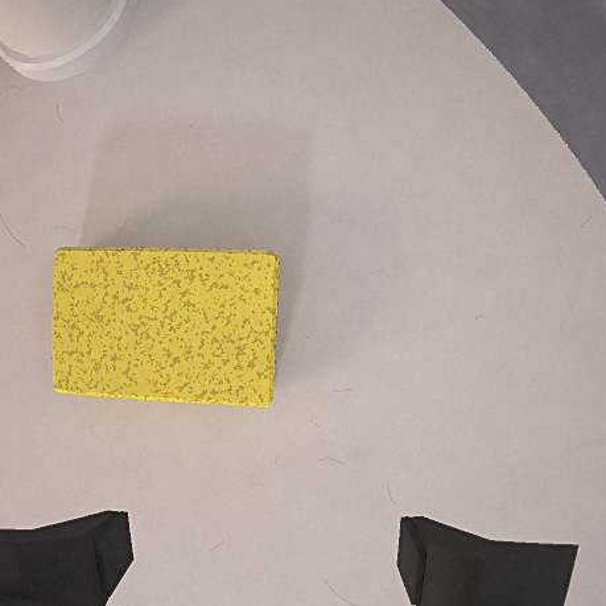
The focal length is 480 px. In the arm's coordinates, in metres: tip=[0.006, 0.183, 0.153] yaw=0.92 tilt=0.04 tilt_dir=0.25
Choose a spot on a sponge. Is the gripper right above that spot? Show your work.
Sponge: pixel (165, 324)
Going straight down, the gripper lands at: (272, 417)
Error right in the picture ≈ -0.048 m
Error up in the picture ≈ 0.053 m
Picture right, in the arm's axes = (cos(yaw), sin(yaw)) = (cos(0.92), sin(0.92)) = (0.606, 0.796)
Picture up, in the arm's axes = (-sin(yaw), cos(yaw)) = (-0.796, 0.606)
Move = error right · picture right + error up · picture up = -0.048 · (0.606, 0.796) + 0.053 · (-0.796, 0.606) = (-0.071, -0.006) m
New position = tip + move = (0.006, 0.183) + (-0.071, -0.006) = (-0.065, 0.177) m
Distance to move = √((-0.071)² + (-0.006)²) = 0.071 m
Lined up (within 0.02 m)? 0.071 ≥ 0.02, so no
